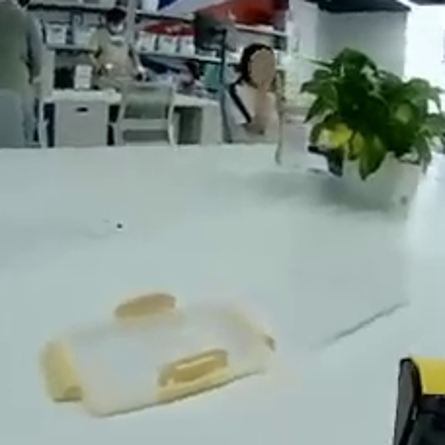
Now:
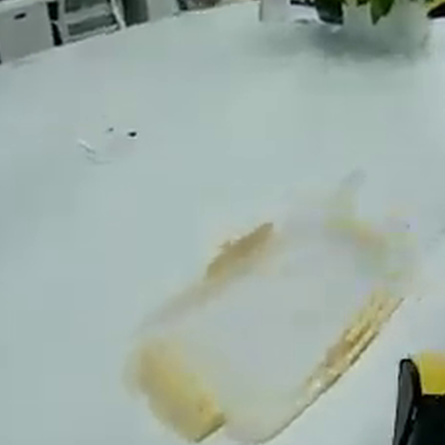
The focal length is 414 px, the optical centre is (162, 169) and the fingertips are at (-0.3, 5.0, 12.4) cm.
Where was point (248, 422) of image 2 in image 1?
[97, 403]
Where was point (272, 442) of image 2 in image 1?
[108, 418]
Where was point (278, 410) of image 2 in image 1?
[120, 403]
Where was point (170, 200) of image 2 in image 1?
[125, 274]
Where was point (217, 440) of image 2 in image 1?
[72, 405]
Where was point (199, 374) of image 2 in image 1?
[76, 368]
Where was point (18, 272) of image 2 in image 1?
[1, 287]
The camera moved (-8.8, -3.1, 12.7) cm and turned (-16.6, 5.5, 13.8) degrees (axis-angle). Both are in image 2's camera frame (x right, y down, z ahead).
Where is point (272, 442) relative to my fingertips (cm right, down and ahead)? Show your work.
Same point in image 1: (108, 418)
Lens distortion: too large to triangulate
Estimated depth: about 17.3 cm
Right of the camera: about 5.7 cm
Down from the camera: about 14.0 cm
From the fingertips = (right, down, depth) - fingertips = (5.7, 14.0, 17.3) - (-0.3, 5.0, 12.4) = (6.0, 9.0, 4.9) cm
Would the fingertips close on that exact spot? no
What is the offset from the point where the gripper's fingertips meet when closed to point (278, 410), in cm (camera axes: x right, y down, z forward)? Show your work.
Same point in image 1: (120, 403)
Lens distortion: too large to triangulate
Estimated depth: about 18.8 cm
Right of the camera: about 6.2 cm
Down from the camera: about 12.9 cm
From the fingertips = (right, down, depth) - fingertips = (6.2, 12.9, 18.8) - (-0.3, 5.0, 12.4) = (6.5, 7.9, 6.4) cm
Would the fingertips close on that exact spot? no
